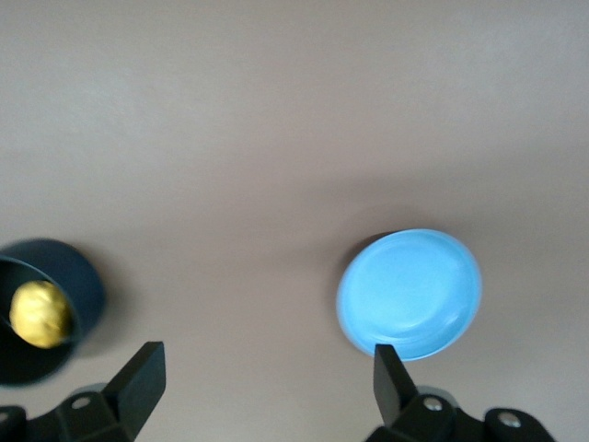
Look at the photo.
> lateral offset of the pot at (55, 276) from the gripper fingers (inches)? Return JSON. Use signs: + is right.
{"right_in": -10.4}
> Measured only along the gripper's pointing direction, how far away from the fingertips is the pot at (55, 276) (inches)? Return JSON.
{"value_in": 9.5}
